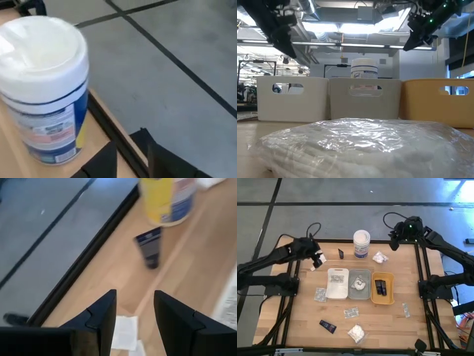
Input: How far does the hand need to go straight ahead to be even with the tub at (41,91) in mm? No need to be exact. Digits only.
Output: 103
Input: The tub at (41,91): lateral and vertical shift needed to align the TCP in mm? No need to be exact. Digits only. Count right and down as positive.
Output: (-81, -7)
